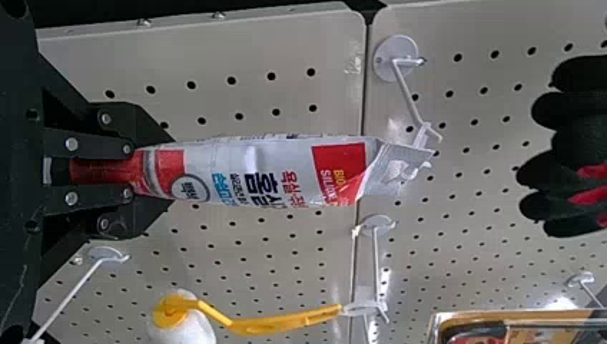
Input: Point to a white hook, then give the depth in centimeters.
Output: (405, 91), 19.4 cm
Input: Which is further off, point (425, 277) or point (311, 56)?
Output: Point (425, 277)
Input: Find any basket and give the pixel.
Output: Basket not found
